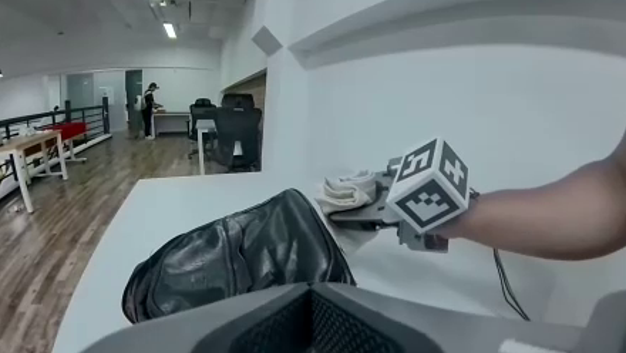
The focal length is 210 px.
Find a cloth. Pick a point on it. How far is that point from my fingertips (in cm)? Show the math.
Where the fingertips would meet: pixel (325, 279), depth ≈ 11.0 cm
Cloth: pixel (352, 191), depth ≈ 29.1 cm
Ahead = object depth − fingertip depth = 29.1 − 11.0 = 18.1 cm
Right of the fingertips ≈ 4.9 cm
Down from the fingertips ≈ -3.9 cm
Distance = √(ahead² + right² + down²) = √(18.1² + 4.9² + (-3.9)²) = 19.2 cm
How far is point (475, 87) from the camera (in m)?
0.55
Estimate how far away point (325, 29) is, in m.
1.00
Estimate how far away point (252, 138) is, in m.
2.32
